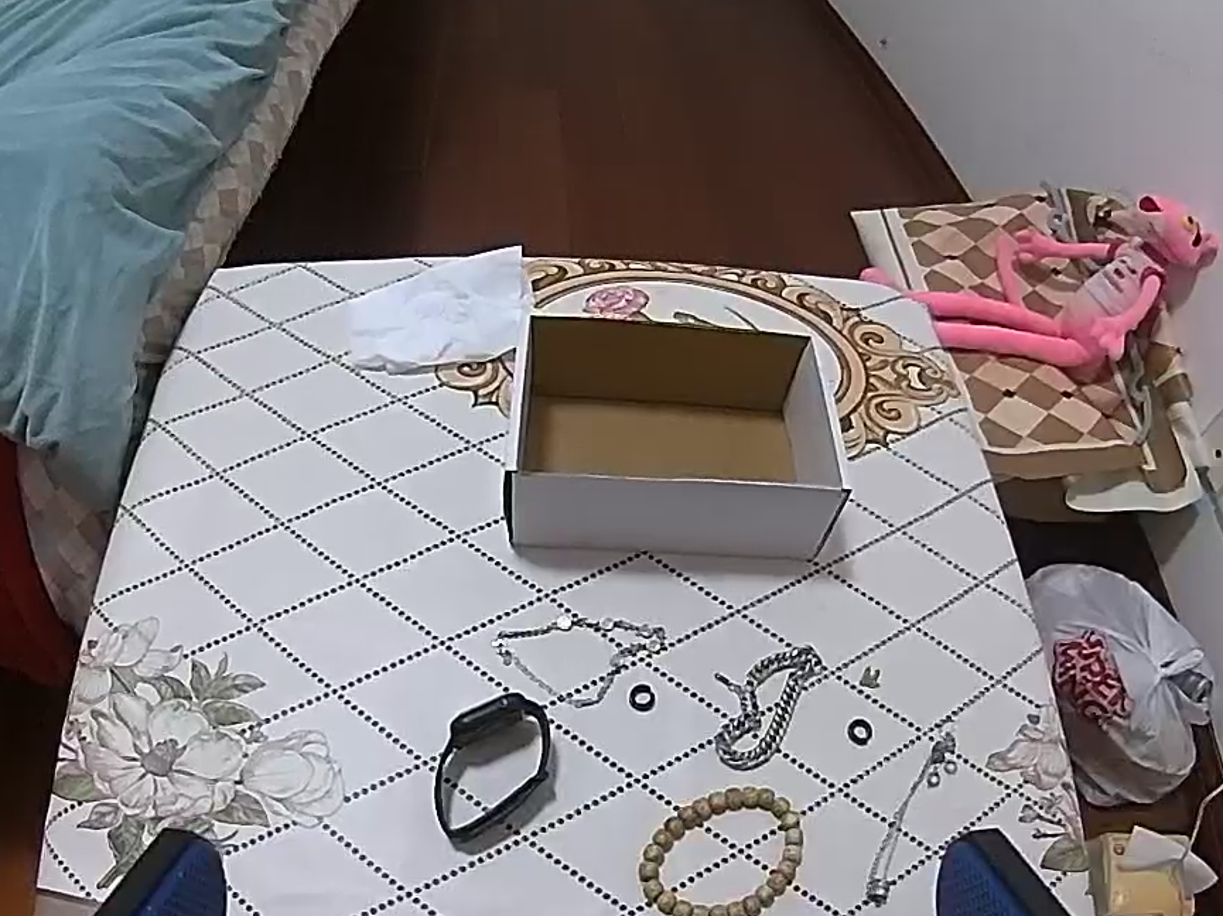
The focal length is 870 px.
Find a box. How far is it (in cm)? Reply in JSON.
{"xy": [652, 436], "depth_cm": 54.1}
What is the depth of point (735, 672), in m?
0.463
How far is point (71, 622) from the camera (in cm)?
61.3
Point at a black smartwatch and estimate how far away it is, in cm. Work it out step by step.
Location: (495, 717)
Endpoints: (434, 794), (550, 729)
Size in the image = √((550 - 434)² + (794 - 729)²) = 133 px
Actual size ≈ 6.8 cm
Distance from the camera = focal length · actual size / size in the image = 870 · 6.8 / 133 = 44.5 cm
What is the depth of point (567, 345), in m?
0.513
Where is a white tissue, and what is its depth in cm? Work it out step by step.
Location: (455, 308)
Endpoints: (348, 330), (529, 297)
Size in the image = √((529 - 348)² + (330 - 297)²) = 184 px
Actual size ≈ 12.9 cm
Distance from the camera = focal length · actual size / size in the image = 870 · 12.9 / 184 = 61.0 cm
